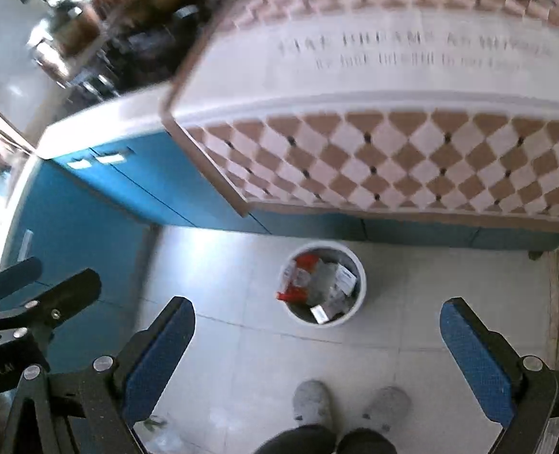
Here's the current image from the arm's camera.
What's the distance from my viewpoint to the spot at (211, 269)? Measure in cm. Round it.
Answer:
136
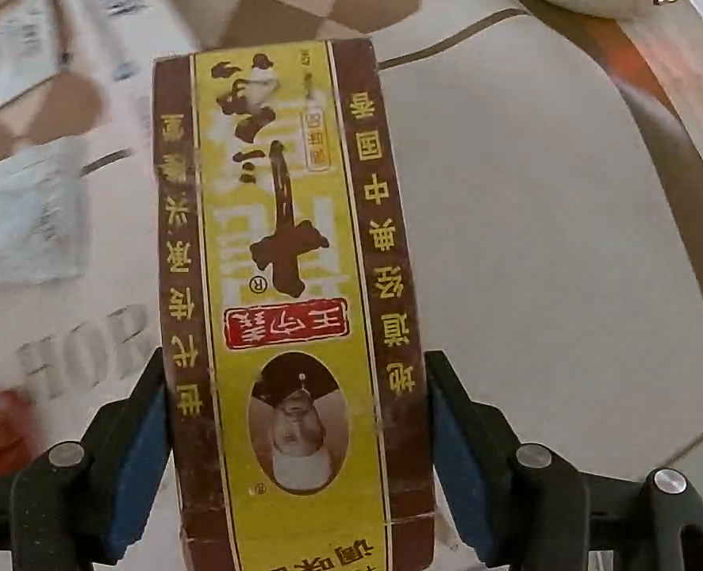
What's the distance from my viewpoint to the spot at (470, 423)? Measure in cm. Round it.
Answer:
9
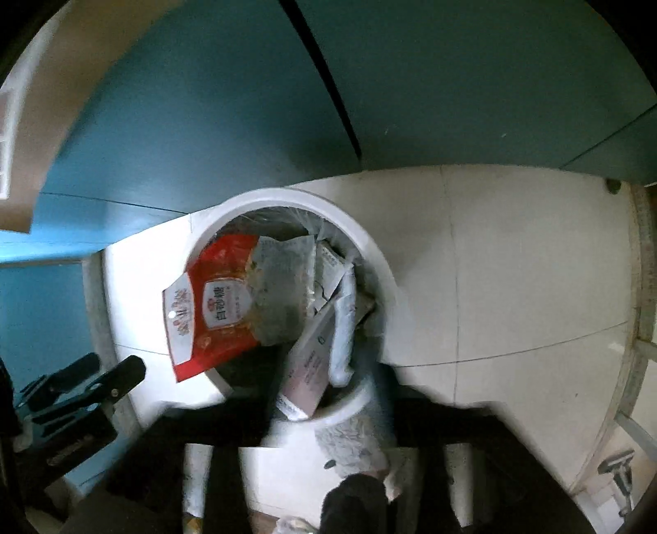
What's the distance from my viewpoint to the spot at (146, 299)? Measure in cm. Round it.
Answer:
69
